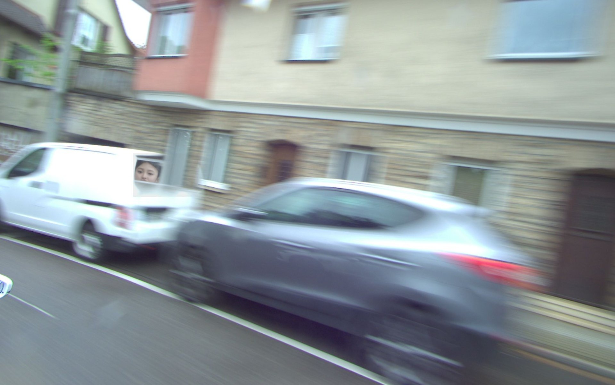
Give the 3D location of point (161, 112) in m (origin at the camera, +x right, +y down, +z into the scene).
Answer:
(-4.45, -2.57, 9.58)

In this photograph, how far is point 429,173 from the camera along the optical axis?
6075mm

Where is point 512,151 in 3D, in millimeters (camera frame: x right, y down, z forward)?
(3518, -827, 5472)

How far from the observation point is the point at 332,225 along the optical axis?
123 inches

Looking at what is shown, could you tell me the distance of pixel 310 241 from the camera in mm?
3126

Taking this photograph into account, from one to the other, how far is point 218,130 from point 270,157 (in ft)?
5.83

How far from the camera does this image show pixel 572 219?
5.27 meters

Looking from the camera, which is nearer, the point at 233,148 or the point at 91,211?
the point at 91,211

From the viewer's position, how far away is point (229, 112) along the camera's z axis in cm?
840

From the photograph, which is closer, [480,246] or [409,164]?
[480,246]

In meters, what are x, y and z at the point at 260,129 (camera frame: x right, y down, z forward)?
(-1.21, -1.72, 7.88)

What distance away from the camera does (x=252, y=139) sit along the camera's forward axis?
796 cm

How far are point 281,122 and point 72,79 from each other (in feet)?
29.5

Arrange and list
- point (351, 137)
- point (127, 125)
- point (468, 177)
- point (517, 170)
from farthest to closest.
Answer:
point (127, 125) > point (351, 137) > point (468, 177) > point (517, 170)

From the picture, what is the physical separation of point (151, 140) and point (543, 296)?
10305mm

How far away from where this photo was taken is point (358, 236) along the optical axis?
298 cm

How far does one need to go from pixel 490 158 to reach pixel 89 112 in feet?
37.9

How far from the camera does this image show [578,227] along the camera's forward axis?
5239mm

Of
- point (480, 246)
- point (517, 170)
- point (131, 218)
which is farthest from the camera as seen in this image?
point (517, 170)

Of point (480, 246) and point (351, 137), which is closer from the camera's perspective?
point (480, 246)

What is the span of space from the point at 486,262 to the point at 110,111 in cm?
1139

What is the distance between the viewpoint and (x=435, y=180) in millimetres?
6010

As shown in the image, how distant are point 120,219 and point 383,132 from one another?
497 cm
